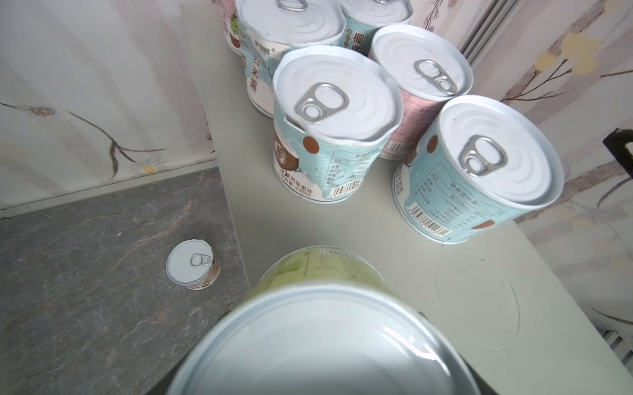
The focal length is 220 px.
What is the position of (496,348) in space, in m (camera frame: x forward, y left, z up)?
(0.136, -0.106, -0.088)

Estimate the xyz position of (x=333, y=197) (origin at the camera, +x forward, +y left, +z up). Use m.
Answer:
(0.155, -0.007, -0.002)

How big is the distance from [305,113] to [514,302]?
7.14 inches

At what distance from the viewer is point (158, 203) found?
0.483 m

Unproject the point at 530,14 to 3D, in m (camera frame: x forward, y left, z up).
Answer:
(0.519, -0.486, 0.398)

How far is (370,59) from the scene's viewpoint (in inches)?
5.52

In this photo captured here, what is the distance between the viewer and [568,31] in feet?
1.548

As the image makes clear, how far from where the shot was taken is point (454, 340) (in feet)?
0.438

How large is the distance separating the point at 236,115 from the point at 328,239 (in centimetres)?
12.1

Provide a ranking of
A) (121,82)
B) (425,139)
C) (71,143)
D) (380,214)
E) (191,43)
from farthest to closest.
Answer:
(71,143)
(121,82)
(191,43)
(380,214)
(425,139)

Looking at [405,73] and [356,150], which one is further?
[405,73]

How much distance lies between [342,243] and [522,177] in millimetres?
108

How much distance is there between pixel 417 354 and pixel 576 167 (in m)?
0.737

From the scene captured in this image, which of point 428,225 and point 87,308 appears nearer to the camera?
point 428,225

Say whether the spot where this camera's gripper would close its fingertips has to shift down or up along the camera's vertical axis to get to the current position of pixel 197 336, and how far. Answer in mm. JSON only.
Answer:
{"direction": "down", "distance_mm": 186}

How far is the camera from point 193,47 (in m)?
0.209

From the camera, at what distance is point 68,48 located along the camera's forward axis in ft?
1.013

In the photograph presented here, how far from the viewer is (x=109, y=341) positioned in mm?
369

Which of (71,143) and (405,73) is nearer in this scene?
(405,73)

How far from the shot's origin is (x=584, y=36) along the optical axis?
455 millimetres

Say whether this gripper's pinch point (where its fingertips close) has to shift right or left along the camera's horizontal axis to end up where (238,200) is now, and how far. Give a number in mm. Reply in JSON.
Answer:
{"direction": "left", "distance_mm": 57}

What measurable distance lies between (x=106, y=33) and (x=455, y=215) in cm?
48.3

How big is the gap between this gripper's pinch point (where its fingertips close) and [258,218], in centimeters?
7.6

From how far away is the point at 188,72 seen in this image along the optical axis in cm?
39.9

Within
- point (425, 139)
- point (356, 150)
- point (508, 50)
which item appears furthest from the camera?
point (508, 50)

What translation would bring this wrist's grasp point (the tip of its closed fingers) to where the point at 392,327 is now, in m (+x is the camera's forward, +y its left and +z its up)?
(-0.030, -0.021, 0.015)

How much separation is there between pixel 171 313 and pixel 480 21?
37.89 inches
